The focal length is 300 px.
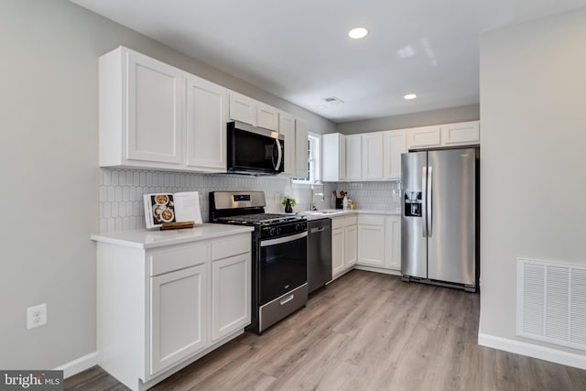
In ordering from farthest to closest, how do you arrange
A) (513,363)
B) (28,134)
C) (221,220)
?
(221,220) → (513,363) → (28,134)

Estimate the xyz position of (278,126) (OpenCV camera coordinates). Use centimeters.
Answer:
(-16, -79, 347)

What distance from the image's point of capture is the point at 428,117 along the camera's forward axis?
4.78 meters

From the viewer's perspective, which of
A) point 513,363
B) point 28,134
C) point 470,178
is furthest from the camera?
point 470,178

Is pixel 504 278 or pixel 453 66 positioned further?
pixel 453 66

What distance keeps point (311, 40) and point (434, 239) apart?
277 cm

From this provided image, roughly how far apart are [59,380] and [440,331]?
2.91 metres

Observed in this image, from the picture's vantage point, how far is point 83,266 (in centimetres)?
209

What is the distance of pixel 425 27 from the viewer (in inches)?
93.9

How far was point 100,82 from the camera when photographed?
2158 millimetres

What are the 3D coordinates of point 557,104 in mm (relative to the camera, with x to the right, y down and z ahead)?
(1932, -663, 2219)

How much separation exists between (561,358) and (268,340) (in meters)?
2.15

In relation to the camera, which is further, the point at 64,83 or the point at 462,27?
the point at 462,27

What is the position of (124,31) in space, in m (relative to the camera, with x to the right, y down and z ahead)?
(-1.30, -1.26, 2.34)

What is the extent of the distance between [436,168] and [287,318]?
2.54 m

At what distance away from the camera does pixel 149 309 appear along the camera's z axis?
5.96 ft

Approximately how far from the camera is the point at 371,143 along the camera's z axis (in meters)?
4.89

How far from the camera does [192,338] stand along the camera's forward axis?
2.07 meters

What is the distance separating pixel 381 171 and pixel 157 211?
11.4ft

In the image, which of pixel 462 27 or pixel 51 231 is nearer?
pixel 51 231

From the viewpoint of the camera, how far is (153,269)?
1816 mm

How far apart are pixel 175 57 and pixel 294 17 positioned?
117cm

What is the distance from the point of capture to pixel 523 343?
2.31m
